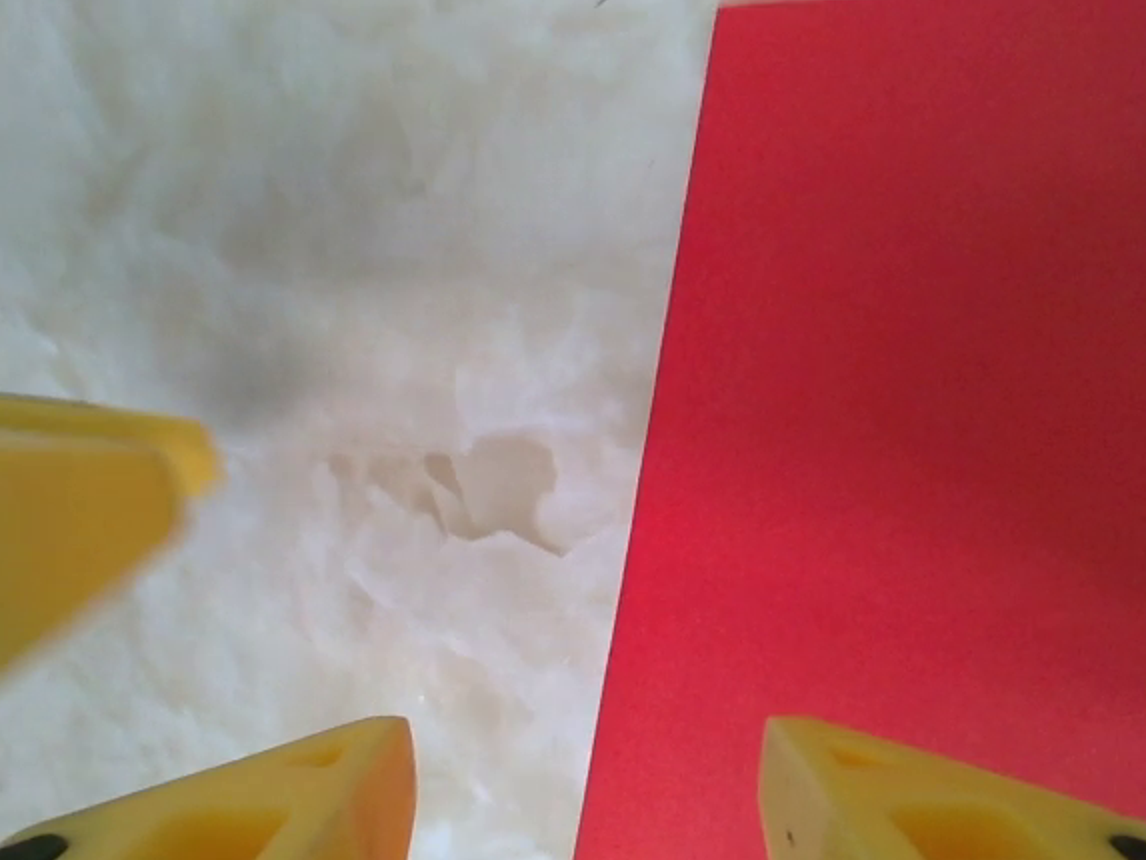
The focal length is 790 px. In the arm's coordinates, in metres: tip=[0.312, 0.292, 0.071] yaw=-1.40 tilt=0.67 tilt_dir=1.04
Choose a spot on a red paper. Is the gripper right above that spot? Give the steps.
Red paper: at (929, 527)
Going straight down, the gripper lands at: (773, 626)
Gap right in the image ≈ 0.028 m
Gap up in the image ≈ 0.022 m
Image right, in the arm's axes = (cos(yaw), sin(yaw)) = (cos(-1.40), sin(-1.40)) = (0.170, -0.985)
Image up, in the arm's axes = (-sin(yaw), cos(yaw)) = (0.985, 0.170)
Move = gap right · image right + gap up · image up = 0.028 · (0.170, -0.985) + 0.022 · (0.985, 0.170) = (0.026, -0.024) m
New position = tip + move = (0.312, 0.292) + (0.026, -0.024) = (0.338, 0.268) m
Distance to move = √(0.026² + (-0.024)²) = 0.035 m
Lined up (within 0.02 m)? 0.035 ≥ 0.02, so no
